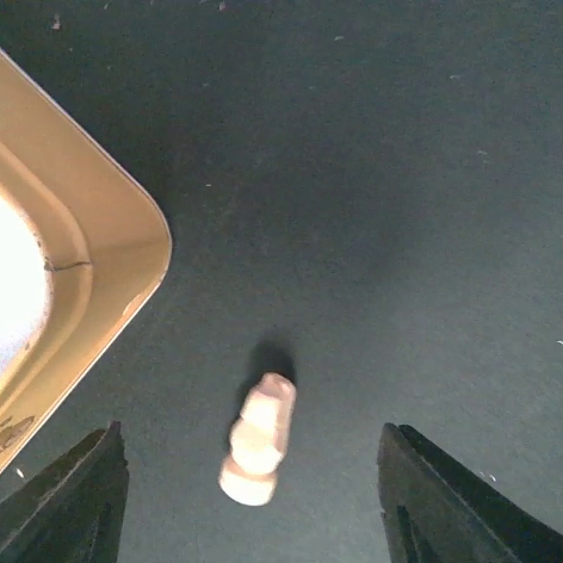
To grasp the pale cream turned chessman seen at <259, 438>, the gripper must open about 1.7 cm.
At its longest, the pale cream turned chessman seen at <259, 438> measures roughly 4.1 cm.
The pale cream turned chessman seen at <259, 438> appears at a camera distance of 13.7 cm.
